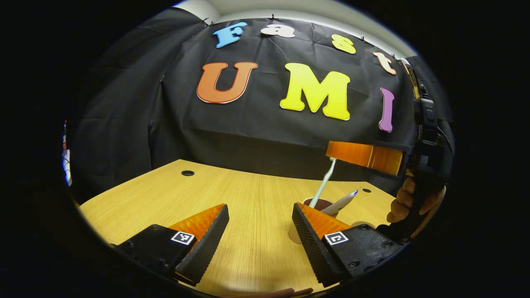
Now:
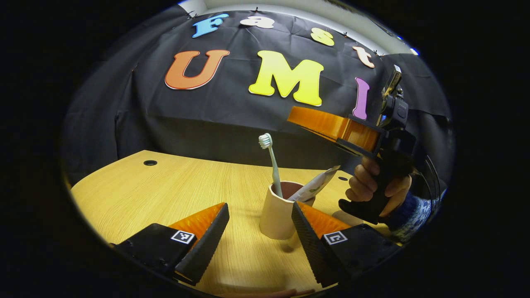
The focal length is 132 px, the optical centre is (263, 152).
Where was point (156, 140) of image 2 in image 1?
[192, 152]
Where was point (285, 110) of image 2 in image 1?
[315, 125]
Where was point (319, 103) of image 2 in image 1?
[347, 117]
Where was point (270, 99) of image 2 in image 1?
[301, 115]
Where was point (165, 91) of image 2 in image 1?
[199, 104]
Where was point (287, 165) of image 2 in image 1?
[318, 177]
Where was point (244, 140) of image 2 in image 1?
[278, 154]
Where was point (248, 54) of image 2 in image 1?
[275, 67]
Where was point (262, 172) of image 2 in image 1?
[292, 185]
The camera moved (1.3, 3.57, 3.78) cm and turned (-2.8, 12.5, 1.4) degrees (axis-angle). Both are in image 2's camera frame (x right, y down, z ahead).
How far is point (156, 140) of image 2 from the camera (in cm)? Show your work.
Match in image 1: (192, 152)
Lens distortion: too large to triangulate
Depth ≈ 45.3 cm
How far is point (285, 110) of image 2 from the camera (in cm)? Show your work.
Match in image 1: (315, 125)
Lens distortion: too large to triangulate
Depth ≈ 53.2 cm
